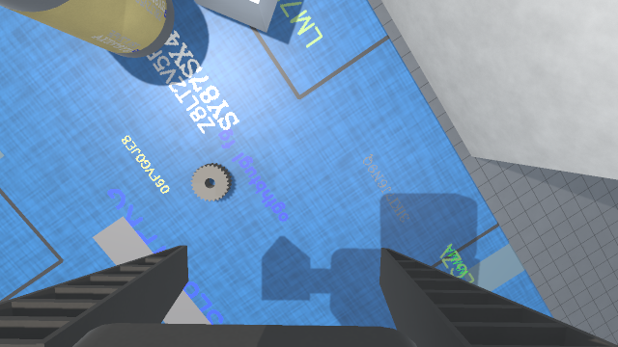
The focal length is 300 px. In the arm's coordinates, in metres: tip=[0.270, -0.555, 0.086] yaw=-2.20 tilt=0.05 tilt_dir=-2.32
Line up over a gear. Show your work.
Gear: pixel (207, 186)
Where the gripper would land: (288, 198)
Offset right in the picture: about -0.066 m
Offset up in the picture: about 0.013 m
Picture right, in the arm's axes = (cos(yaw), sin(yaw)) = (cos(-2.20), sin(-2.20)) = (-0.589, -0.808)
Picture up, in the arm's axes = (-sin(yaw), cos(yaw)) = (0.808, -0.589)
Move = offset right * picture right + offset up * picture up = -0.066 * (-0.589, -0.808) + 0.013 * (0.808, -0.589) = (0.049, 0.046) m
New position = tip + move = (0.270, -0.555) + (0.049, 0.046) = (0.319, -0.509) m
Length of the move = sqrt(0.049^2 + 0.046^2) = 0.067 m
Lined up before moving (within 0.02 m)? 0.067 >= 0.02, so no
